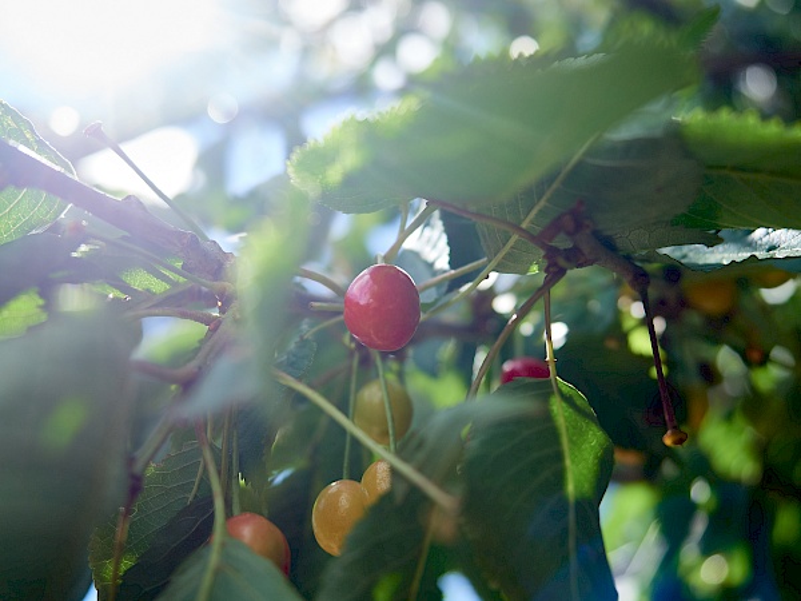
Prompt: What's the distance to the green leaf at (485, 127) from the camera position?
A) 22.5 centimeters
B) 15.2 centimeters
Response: A

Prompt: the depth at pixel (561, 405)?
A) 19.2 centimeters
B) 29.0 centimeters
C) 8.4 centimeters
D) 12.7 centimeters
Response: B

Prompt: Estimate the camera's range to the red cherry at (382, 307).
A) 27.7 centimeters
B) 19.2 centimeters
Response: A

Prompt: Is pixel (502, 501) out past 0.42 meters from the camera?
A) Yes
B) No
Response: B

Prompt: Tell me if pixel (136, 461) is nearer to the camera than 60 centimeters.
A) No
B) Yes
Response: B

